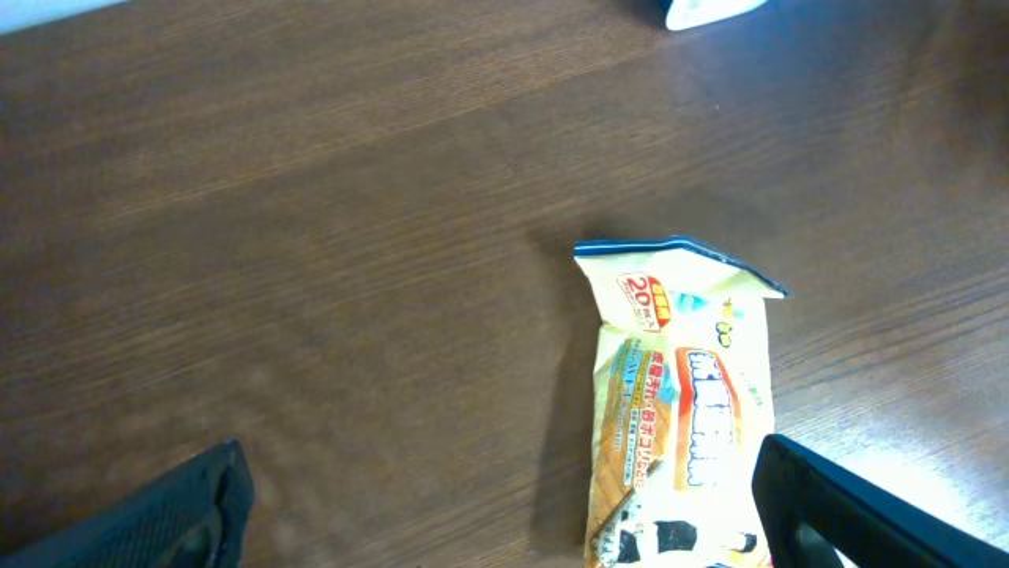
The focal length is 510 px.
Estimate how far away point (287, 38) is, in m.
0.357
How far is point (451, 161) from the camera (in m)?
0.357
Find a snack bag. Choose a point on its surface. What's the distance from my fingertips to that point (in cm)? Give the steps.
Where the fingertips would meet: at (502, 466), depth ≈ 9.5 cm
Snack bag: at (685, 412), depth ≈ 29.4 cm
Ahead = object depth − fingertip depth = 29.4 − 9.5 = 19.9 cm
Right of the fingertips ≈ 10.3 cm
Down from the fingertips ≈ 3.9 cm
Straight-line distance = √(ahead² + right² + down²) = √(19.9² + 10.3² + 3.9²) = 22.7 cm
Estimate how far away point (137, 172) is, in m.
0.342
